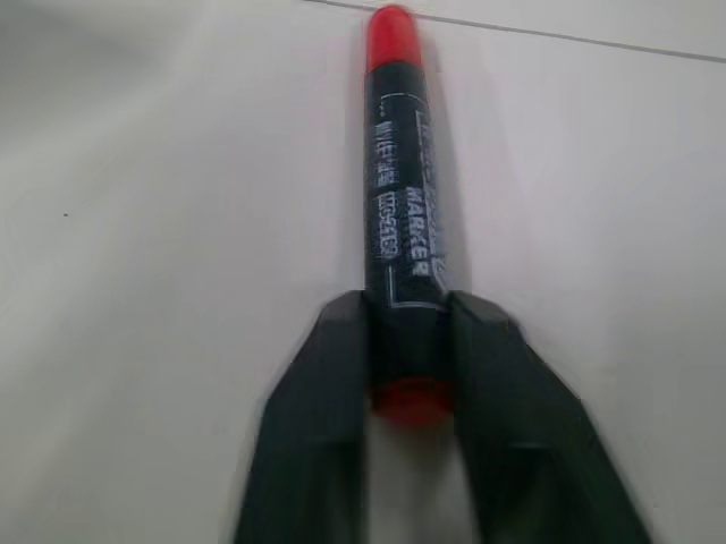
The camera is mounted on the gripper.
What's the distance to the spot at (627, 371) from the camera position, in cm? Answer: 9.3 cm
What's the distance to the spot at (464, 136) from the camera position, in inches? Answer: 5.1 in
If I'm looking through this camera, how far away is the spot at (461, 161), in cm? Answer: 12.4 cm
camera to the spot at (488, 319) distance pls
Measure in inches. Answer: 3.1 in
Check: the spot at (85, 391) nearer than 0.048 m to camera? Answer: Nope
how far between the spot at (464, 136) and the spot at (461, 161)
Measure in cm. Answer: 1.0 cm
